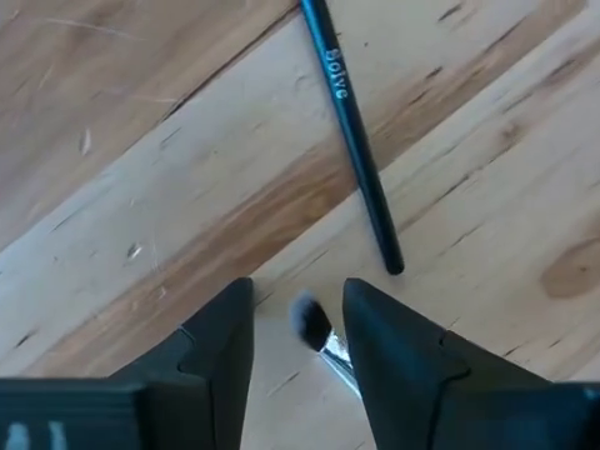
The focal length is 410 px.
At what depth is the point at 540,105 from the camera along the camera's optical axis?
0.11 meters

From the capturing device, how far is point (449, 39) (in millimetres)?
104

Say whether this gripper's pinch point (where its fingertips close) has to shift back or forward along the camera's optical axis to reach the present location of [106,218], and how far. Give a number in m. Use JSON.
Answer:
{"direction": "back", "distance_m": 0.017}

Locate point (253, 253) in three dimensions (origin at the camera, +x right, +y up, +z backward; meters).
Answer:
(-0.012, -0.007, -0.103)

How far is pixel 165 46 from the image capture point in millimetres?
88

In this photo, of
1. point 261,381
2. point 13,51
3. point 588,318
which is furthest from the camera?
point 588,318

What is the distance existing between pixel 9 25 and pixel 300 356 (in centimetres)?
10.4

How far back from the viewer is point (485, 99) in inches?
4.32

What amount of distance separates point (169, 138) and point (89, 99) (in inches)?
0.75

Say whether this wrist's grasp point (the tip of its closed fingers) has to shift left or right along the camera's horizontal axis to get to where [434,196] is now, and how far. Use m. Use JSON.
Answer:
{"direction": "right", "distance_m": 0.034}

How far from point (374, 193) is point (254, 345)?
49 mm

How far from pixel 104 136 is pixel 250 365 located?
6.4 centimetres

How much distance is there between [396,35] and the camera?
10.1 centimetres

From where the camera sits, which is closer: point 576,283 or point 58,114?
point 58,114

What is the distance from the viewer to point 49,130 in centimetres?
8.6

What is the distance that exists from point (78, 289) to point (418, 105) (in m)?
0.10

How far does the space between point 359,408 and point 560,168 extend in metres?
0.09

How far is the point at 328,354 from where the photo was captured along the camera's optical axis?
0.11 m

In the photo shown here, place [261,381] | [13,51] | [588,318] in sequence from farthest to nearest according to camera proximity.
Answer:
[588,318], [261,381], [13,51]

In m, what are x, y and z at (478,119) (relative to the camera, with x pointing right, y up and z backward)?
(0.047, 0.028, -0.110)

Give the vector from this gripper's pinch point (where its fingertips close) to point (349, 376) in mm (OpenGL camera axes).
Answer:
(12, -23, -7)

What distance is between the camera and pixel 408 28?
101 mm

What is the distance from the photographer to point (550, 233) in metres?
0.12

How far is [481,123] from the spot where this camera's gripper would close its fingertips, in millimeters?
66

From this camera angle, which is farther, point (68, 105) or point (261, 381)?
point (261, 381)

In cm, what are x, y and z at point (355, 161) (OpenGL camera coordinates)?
(1.4, 1.6, -10.2)

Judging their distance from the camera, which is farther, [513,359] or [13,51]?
[513,359]
